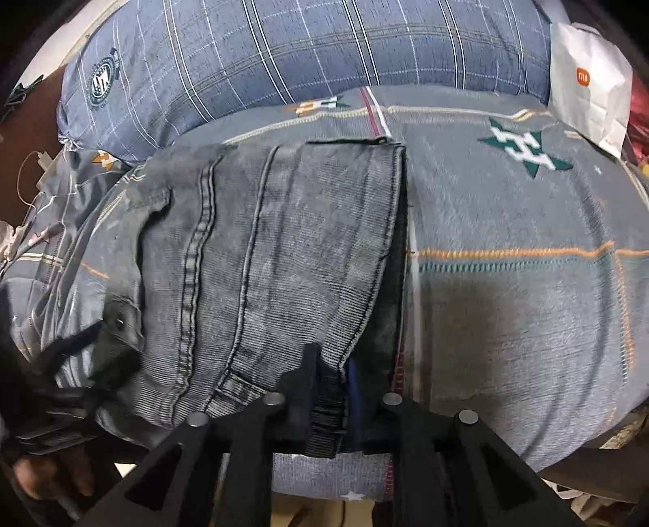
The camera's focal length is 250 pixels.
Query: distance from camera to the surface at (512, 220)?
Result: Depth: 16.5 cm.
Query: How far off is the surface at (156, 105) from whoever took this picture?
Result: 30.0 cm.
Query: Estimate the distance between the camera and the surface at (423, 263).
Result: Its depth is about 17.0 cm.
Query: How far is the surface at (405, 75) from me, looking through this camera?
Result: The depth is 27.9 cm.
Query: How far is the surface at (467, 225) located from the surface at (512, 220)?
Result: About 4.6 cm, straight-line.
